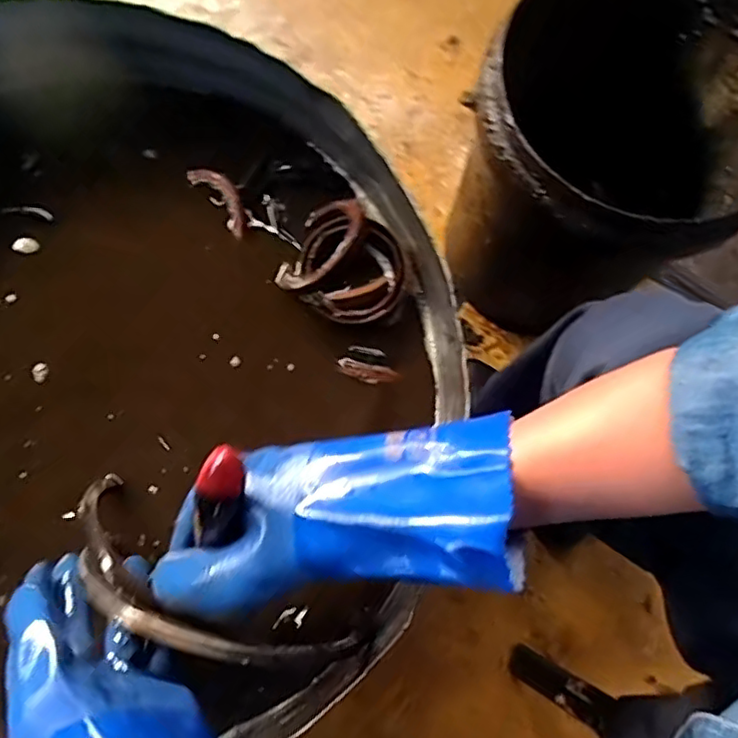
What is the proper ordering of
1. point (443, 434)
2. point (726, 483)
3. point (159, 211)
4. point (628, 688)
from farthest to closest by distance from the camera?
1. point (628, 688)
2. point (159, 211)
3. point (443, 434)
4. point (726, 483)

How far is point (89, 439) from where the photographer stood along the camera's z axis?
47.9cm

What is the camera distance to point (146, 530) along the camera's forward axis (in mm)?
460

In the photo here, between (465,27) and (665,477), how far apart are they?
779 millimetres

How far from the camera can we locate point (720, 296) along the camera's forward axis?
0.81 meters

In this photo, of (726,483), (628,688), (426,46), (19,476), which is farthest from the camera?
(426,46)

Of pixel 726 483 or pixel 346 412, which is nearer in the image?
pixel 726 483

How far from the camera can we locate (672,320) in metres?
0.38

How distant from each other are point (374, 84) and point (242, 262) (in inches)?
18.95

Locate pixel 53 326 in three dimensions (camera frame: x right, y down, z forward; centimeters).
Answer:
(-24.9, -3.4, 50.0)

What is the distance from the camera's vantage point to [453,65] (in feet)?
2.88

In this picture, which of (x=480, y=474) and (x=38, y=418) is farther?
(x=38, y=418)

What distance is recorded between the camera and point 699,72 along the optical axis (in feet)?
2.00

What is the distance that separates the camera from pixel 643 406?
1.019 feet

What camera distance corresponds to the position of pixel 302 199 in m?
0.54

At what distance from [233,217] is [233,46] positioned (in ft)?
0.42

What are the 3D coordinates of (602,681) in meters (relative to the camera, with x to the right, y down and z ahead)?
(0.269, 0.361, 0.730)

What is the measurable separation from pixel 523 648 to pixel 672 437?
50.3 centimetres

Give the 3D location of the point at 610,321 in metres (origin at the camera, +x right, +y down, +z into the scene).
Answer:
(0.155, -0.030, 0.406)

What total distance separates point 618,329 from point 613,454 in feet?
0.40

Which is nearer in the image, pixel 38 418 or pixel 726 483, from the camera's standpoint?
pixel 726 483

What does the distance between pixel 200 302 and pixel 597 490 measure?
335 mm

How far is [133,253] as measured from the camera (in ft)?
1.71
